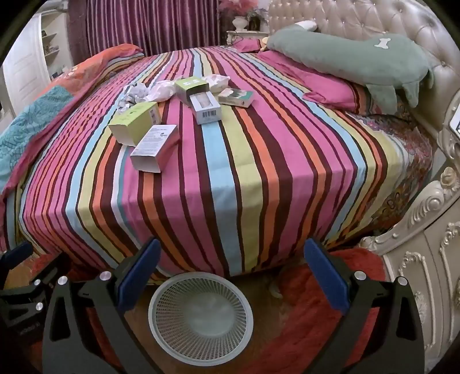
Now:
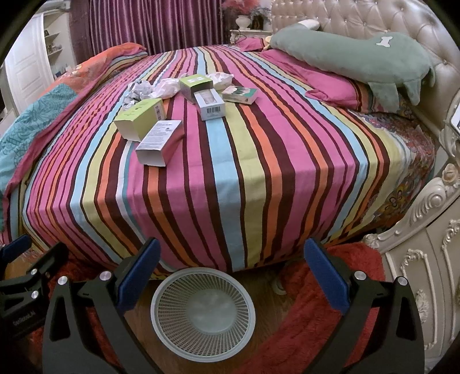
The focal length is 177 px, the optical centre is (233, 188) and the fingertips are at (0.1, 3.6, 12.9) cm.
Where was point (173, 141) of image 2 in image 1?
[168, 146]
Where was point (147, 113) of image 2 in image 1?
[141, 117]
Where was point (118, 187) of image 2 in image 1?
[113, 193]
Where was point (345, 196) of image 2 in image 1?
[343, 200]
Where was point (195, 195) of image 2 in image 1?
[191, 202]
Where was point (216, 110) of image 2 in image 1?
[211, 113]
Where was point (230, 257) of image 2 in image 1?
[227, 262]
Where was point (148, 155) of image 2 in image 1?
[143, 161]
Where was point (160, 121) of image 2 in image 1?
[155, 126]
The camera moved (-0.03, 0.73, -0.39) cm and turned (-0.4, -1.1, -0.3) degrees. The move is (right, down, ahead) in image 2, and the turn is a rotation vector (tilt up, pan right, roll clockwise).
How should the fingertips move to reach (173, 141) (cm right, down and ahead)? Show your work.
In image 1: (168, 146)
Lens distortion: small
Without the rotation = (168, 146) rotated by (0.4, 1.1, 0.3) degrees = (172, 145)
Parallax in y = 145 − 141 = 4 px, too small to triangulate
Estimated depth ≈ 24.5 cm
Right of the camera ≈ -8.9 cm
Down from the camera ≈ -7.0 cm
Offset = (right, down, depth) − fingertips = (-8.9, -7.0, 24.5) − (0.1, 3.6, 12.9) = (-9.0, -10.6, 11.6) cm
Between the fingers? no
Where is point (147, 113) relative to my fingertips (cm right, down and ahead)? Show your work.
In image 1: (141, 117)
Lens distortion: too large to triangulate
Estimated depth ≈ 26.5 cm
Right of the camera ≈ -15.3 cm
Down from the camera ≈ -13.3 cm
Offset = (right, down, depth) − fingertips = (-15.3, -13.3, 26.5) − (0.1, 3.6, 12.9) = (-15.4, -16.9, 13.6) cm
Between the fingers? no
